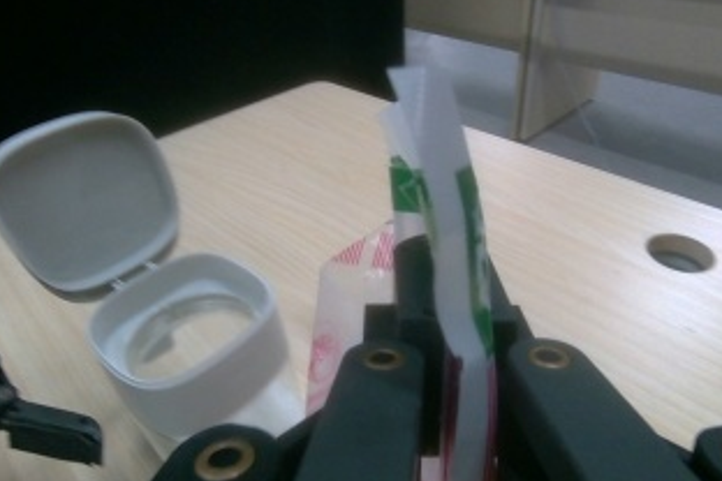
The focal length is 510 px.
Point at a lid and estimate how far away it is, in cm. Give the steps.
Pixel: (72, 179)
Edge pixels: (44, 123), (121, 276)
Size in the image = √((121 - 44)² + (276 - 123)²) = 171 px
True size ≈ 7.7 cm
Depth = focal length × true size / size in the image = 510 × 7.7 / 171 = 23.0 cm
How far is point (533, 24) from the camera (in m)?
1.742
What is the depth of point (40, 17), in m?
0.724
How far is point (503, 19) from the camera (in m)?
1.815
